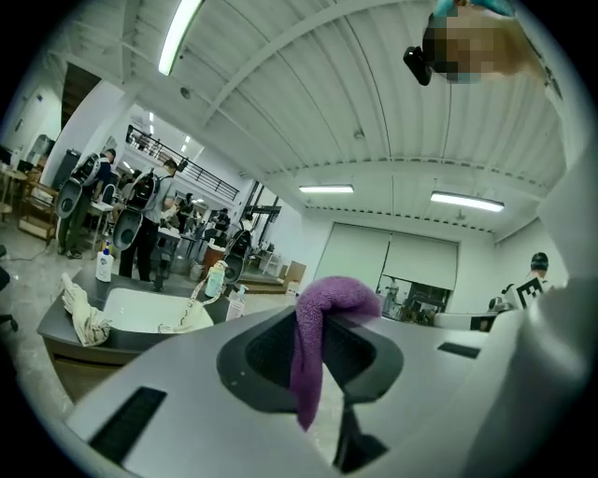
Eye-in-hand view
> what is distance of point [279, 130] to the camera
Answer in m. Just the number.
1.884
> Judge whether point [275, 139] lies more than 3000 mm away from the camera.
nope
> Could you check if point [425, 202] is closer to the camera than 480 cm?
yep
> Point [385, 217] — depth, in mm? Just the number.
3424
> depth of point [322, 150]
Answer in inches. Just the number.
81.9
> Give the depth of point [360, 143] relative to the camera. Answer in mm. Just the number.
1674
